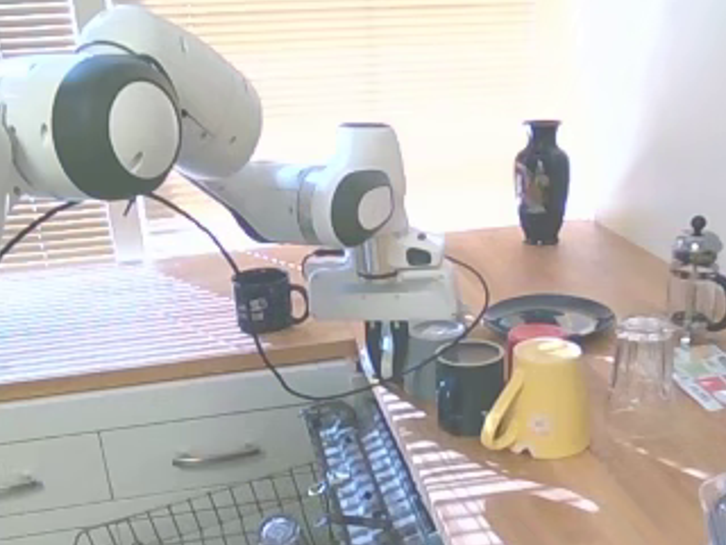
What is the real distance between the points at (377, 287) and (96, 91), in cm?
57.3
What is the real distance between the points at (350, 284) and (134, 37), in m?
0.496
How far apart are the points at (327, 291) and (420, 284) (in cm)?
12.5
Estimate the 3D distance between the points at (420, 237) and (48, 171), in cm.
55.2
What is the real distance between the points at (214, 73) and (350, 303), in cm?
44.4
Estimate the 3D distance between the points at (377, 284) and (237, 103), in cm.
39.5
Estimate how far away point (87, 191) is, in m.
0.649
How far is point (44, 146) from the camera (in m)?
0.628
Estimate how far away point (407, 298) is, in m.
1.139
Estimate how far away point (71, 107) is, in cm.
60.9
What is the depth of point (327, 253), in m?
1.150
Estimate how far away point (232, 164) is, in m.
0.825
